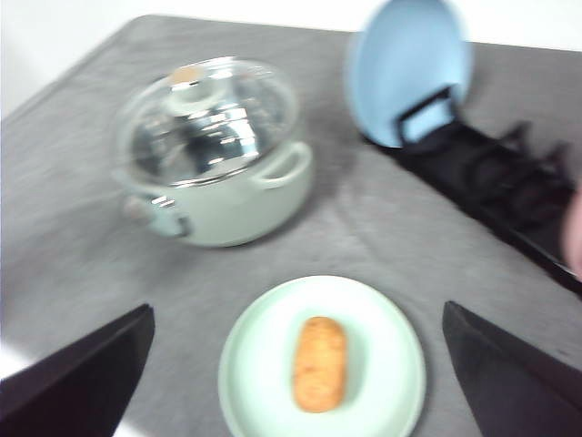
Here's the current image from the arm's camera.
Would the blue plate at 411,54 have to move rightward in the picture to reach its centre? no
Would rotating the camera to the left push the blue plate at 411,54 further from the centre of view? yes
